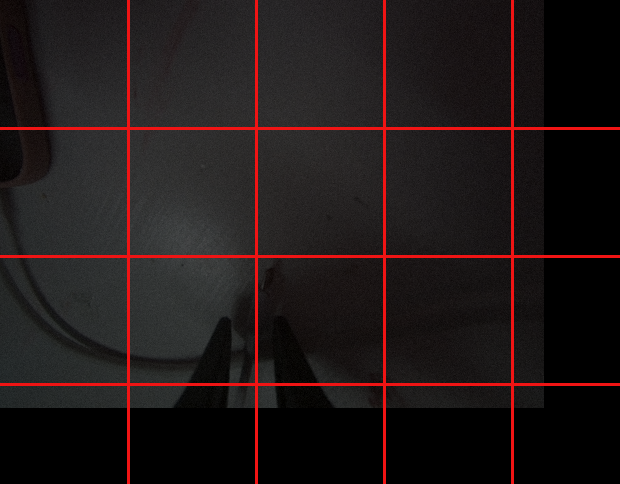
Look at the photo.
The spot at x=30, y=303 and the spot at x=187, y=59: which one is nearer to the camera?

the spot at x=187, y=59

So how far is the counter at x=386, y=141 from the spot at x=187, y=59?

around 0.082 metres

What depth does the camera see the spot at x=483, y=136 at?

around 0.084 metres

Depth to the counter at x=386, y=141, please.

around 0.087 metres

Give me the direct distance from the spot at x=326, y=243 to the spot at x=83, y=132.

around 0.116 metres

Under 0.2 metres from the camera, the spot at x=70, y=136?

yes

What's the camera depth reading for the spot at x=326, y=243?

around 0.093 metres

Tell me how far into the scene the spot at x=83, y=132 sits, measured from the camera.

around 0.096 metres

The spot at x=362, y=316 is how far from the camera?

around 0.096 metres

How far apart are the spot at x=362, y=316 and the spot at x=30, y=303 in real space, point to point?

around 0.168 metres

